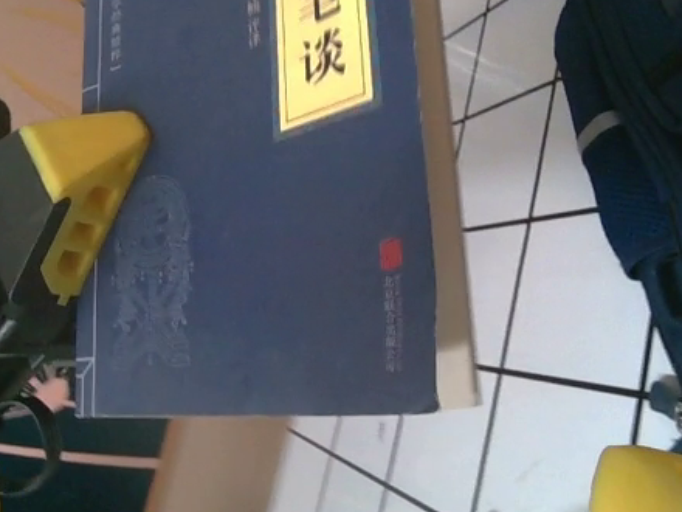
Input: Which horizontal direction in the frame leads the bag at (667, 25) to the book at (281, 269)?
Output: left
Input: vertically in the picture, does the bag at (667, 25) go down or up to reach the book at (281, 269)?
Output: down
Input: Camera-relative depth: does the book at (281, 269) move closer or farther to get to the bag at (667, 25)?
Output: farther
